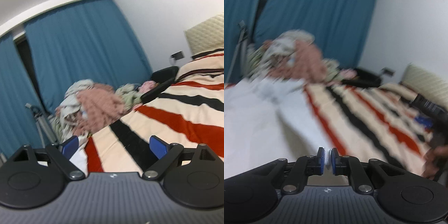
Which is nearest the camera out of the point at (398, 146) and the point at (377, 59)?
The point at (398, 146).
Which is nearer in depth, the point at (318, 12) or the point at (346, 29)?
The point at (318, 12).
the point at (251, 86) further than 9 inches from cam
Yes.
